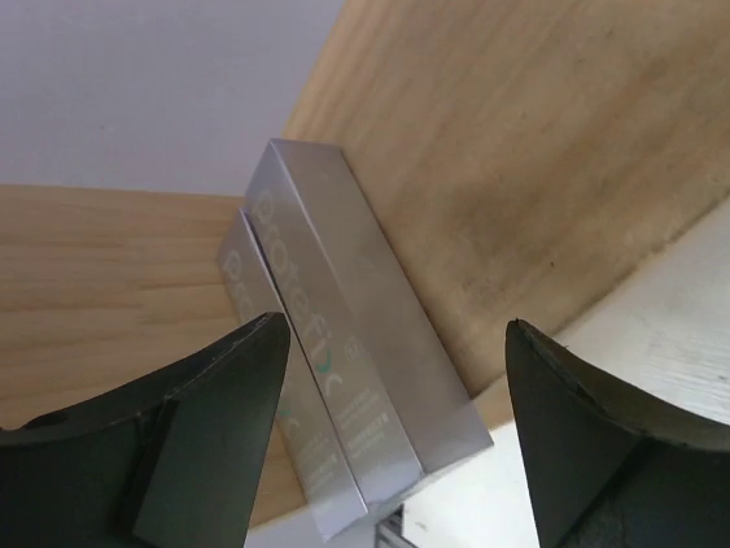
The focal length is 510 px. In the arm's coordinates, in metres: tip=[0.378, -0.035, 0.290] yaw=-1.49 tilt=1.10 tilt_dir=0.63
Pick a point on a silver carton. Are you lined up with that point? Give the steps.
Silver carton: pixel (407, 421)
Spot straight below the gripper: (703, 291)
Error right in the picture ≈ -0.024 m
Error up in the picture ≈ -0.039 m
Picture right, in the arm's axes = (cos(yaw), sin(yaw)) = (cos(-1.49), sin(-1.49)) = (0.081, -0.997)
Picture up, in the arm's axes = (-sin(yaw), cos(yaw)) = (0.997, 0.081)
Move = error right × picture right + error up × picture up = -0.024 × (0.081, -0.997) + (-0.039) × (0.997, 0.081) = (-0.041, 0.021) m
Goal = tip + move = (0.378, -0.035) + (-0.041, 0.021) = (0.337, -0.014) m
Distance to move = √((-0.041)² + 0.021²) = 0.046 m
Lined up (within 0.02 m)? 0.046 ≥ 0.02, so no
